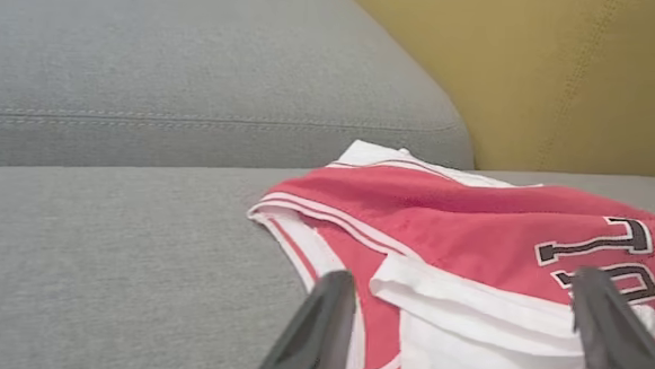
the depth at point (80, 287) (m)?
That's 0.246 meters.
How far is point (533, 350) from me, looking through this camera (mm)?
Roughly 221 millimeters.
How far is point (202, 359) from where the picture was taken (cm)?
Around 21.8 centimeters.
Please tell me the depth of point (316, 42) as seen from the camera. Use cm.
It's roughly 62.4 centimeters from the lens.
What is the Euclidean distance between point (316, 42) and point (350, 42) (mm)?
Around 57 millimeters.
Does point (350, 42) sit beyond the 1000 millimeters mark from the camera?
no
